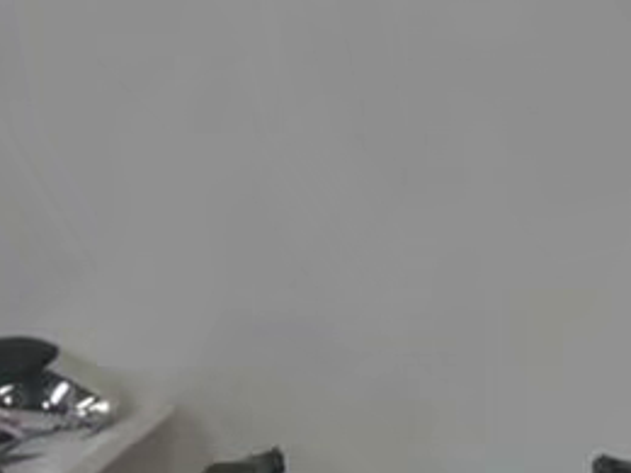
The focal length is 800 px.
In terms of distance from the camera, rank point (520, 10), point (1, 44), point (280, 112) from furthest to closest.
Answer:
point (1, 44) → point (280, 112) → point (520, 10)

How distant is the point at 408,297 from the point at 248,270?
0.152 metres

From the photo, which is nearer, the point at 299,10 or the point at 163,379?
the point at 299,10

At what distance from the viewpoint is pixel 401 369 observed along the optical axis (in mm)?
731

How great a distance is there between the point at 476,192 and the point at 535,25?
15.2cm

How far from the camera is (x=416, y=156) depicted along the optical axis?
71.2cm

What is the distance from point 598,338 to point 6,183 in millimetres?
579

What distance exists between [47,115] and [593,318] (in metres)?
0.543

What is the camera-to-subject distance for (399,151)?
2.346ft

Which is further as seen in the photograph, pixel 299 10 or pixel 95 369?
pixel 95 369

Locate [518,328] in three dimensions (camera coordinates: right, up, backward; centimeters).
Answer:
(18.4, -8.3, -70.3)

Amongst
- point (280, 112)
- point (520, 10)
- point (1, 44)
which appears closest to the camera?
point (520, 10)

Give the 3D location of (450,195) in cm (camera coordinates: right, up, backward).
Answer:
(12.2, 3.6, -70.7)

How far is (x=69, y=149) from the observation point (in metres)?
0.792

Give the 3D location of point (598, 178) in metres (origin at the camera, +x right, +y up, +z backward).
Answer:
(0.247, 0.051, -0.675)

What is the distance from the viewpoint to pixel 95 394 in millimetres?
754

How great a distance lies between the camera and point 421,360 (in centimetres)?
72.6

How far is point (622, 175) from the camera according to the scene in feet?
2.199

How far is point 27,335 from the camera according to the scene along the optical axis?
2.684 ft

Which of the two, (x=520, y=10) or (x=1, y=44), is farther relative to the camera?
(x=1, y=44)

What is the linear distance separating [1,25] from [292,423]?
0.465m

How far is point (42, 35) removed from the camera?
2.591 ft

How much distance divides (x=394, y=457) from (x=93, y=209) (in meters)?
0.369
